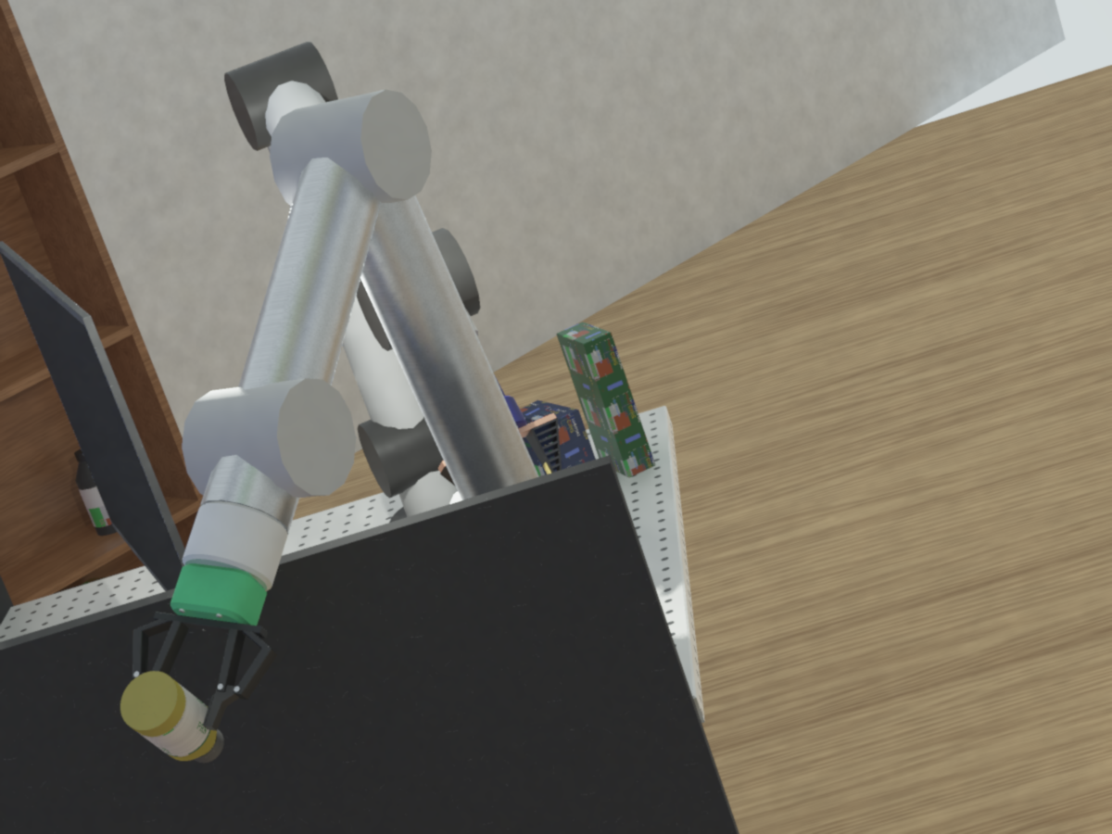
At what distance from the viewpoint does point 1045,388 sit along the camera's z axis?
4.743 metres

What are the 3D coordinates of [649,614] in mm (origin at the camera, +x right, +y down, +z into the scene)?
(79, 167, 2060)

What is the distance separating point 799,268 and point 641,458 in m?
3.267

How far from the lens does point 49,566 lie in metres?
3.677

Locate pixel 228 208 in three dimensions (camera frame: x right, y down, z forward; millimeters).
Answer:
(-749, -476, 5576)

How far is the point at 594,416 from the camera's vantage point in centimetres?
288.2

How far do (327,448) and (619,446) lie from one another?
35.34 inches

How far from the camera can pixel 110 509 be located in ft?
9.630

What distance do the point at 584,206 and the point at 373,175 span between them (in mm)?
4174

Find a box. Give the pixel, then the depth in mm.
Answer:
(606,398), 2830 mm

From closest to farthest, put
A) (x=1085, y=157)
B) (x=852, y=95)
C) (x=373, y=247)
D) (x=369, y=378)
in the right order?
(x=373, y=247) < (x=369, y=378) < (x=1085, y=157) < (x=852, y=95)

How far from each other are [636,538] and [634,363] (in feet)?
12.255

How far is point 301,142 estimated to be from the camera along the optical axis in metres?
2.122

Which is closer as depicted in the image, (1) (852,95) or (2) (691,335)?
(2) (691,335)

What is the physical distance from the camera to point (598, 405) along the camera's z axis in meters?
2.851

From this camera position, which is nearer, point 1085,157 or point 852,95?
point 1085,157

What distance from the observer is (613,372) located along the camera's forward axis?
2.828 metres

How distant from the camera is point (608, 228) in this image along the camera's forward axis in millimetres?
6299
